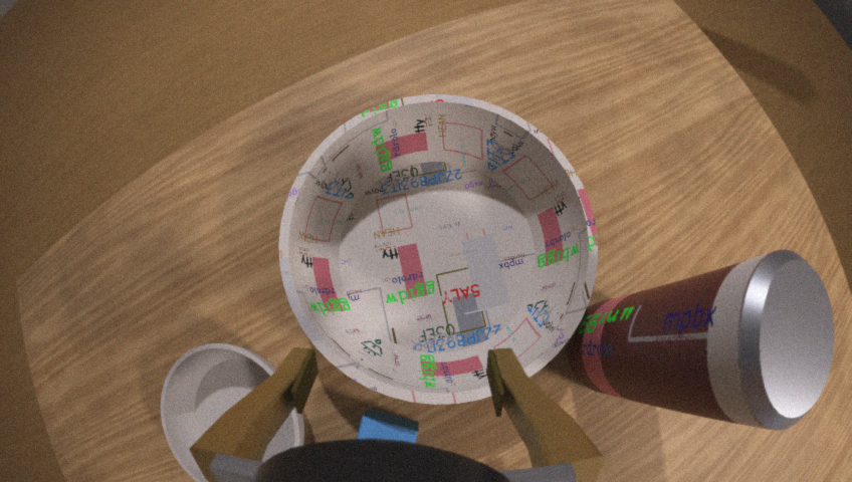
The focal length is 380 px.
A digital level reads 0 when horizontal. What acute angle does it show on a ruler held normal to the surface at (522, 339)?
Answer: around 27°
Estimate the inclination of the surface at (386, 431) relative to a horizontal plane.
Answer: around 0°
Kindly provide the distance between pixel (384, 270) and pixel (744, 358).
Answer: around 7 inches
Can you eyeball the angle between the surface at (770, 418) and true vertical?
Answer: around 45°
